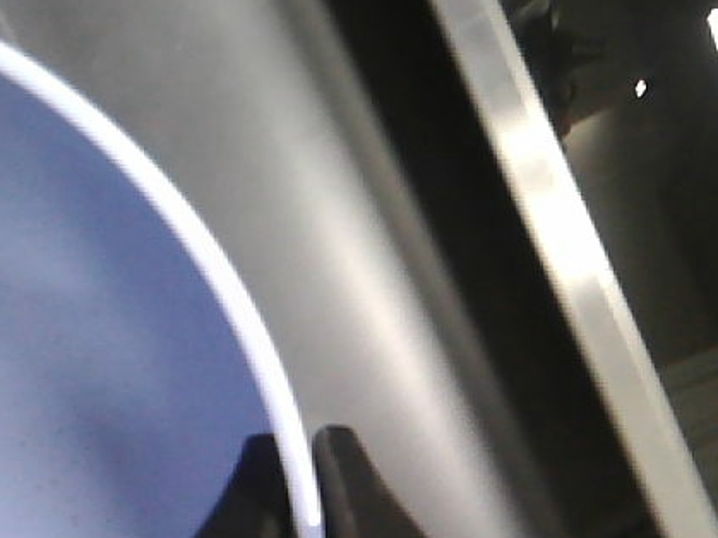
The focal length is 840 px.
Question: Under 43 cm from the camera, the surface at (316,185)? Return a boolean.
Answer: true

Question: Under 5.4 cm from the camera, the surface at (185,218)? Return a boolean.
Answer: false

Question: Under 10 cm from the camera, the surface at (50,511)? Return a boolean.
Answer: false

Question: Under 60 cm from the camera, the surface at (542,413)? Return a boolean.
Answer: true

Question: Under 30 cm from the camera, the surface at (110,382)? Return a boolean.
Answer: true

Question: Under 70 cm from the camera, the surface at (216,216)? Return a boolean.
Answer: true

